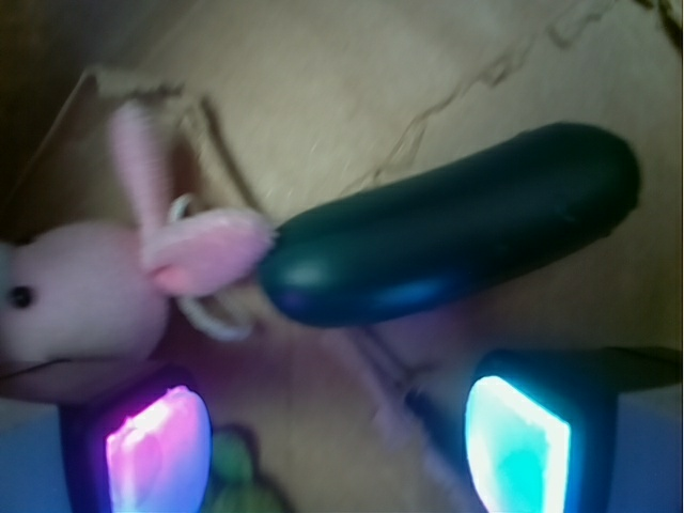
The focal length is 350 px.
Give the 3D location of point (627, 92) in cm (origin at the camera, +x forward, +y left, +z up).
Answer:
(7.3, -7.0, 3.9)

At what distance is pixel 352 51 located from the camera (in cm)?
8.0

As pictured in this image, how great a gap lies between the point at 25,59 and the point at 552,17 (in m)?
0.13

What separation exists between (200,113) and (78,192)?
0.04 meters

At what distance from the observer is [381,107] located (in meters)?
0.08

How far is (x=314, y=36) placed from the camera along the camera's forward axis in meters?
0.08

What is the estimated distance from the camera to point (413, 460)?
0.09 metres

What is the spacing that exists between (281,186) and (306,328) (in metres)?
0.04

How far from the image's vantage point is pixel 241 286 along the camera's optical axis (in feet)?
0.29

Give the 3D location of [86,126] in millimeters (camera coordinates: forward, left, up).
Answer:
(86, 61, 34)

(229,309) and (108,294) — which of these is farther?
(229,309)

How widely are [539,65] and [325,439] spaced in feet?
0.34

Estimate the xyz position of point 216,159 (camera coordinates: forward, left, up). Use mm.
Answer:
(83, 26, 24)

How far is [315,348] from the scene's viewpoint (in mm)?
89

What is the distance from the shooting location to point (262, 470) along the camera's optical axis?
0.311ft

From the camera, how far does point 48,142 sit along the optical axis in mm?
87

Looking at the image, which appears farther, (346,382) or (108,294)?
(346,382)

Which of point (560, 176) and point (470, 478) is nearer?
point (560, 176)

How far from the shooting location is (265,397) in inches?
3.63

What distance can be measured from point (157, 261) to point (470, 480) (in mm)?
93

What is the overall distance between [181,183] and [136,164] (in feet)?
0.04
